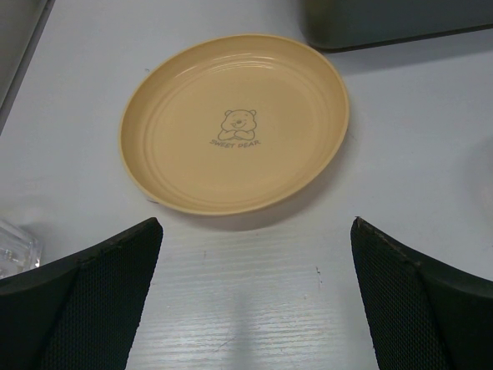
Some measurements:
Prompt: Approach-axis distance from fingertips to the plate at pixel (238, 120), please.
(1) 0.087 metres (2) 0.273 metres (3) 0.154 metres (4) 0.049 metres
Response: (3)

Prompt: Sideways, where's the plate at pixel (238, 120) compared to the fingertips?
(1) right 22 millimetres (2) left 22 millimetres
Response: (2)

